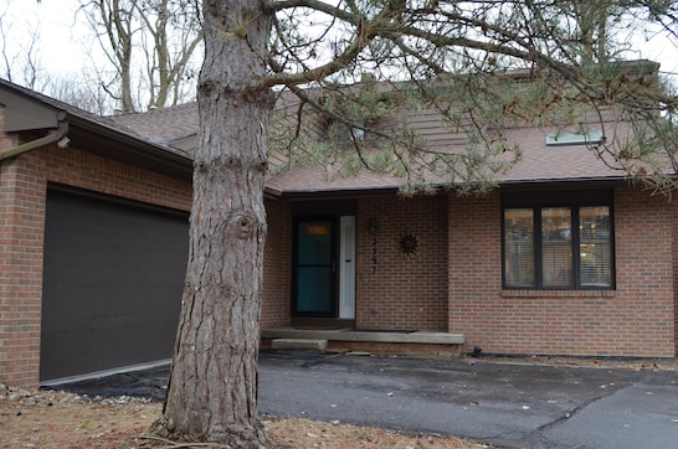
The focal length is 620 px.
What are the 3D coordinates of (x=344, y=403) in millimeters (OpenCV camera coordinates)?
(59, 1874, 6478)

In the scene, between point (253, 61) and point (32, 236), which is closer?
point (253, 61)

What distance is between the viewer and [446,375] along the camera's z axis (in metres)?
8.41

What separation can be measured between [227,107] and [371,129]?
2.52 metres

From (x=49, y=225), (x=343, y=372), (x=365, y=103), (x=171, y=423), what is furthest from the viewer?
(x=343, y=372)

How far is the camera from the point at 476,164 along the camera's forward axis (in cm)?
681

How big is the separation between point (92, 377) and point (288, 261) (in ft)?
17.6

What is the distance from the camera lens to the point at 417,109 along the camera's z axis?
6366 millimetres

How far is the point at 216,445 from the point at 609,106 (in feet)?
12.1

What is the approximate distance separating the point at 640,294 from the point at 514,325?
6.70ft

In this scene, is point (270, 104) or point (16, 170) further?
point (16, 170)

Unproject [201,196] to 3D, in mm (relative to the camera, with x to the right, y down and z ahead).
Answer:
(-978, -199, 4498)

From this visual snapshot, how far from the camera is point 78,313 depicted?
7.60m

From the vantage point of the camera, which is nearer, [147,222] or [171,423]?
[171,423]

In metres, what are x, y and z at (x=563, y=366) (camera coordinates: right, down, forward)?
(3.40, 2.16, 9.30)

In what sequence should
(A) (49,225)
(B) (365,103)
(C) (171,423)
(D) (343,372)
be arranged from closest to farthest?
(C) (171,423)
(B) (365,103)
(A) (49,225)
(D) (343,372)

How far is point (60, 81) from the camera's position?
2540cm

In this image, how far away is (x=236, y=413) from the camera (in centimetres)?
428

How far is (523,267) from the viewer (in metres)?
10.5

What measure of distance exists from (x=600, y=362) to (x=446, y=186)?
147 inches

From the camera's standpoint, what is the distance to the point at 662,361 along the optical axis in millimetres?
9608

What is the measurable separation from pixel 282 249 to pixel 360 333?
2.52 metres

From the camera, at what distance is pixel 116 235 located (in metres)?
8.22
